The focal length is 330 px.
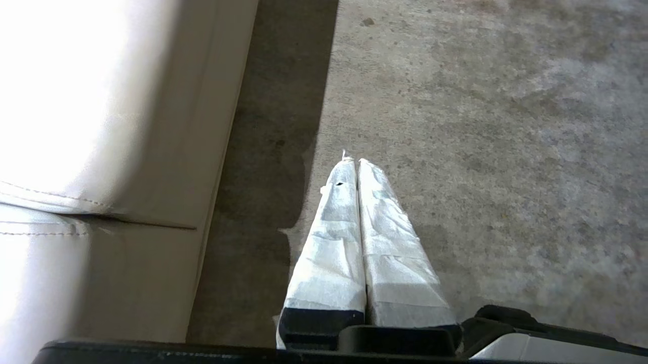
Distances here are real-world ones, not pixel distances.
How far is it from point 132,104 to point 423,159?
0.549 metres

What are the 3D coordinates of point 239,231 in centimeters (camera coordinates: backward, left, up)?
(-62.3, 15.7, -8.2)

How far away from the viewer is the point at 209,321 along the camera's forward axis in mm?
595

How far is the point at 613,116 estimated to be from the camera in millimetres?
697

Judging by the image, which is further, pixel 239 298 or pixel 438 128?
pixel 438 128

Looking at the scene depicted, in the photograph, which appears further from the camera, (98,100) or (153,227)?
(153,227)

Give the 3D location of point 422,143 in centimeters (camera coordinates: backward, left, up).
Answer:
(-67.0, -20.2, 9.0)

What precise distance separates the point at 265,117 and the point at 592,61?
0.722 meters

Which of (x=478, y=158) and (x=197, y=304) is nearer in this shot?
(x=197, y=304)

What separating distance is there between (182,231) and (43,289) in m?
0.186

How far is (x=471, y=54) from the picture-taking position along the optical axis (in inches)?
27.85

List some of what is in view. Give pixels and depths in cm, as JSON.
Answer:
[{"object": "smooth cream sofa", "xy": [100, 126], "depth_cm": 22.2}]

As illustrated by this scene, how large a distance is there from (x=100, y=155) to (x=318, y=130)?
475 millimetres

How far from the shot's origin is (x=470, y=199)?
2.152 feet

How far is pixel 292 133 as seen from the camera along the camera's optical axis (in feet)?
2.168

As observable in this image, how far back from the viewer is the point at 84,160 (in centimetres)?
21.7

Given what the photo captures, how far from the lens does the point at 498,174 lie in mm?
666

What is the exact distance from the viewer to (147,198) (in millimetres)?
268
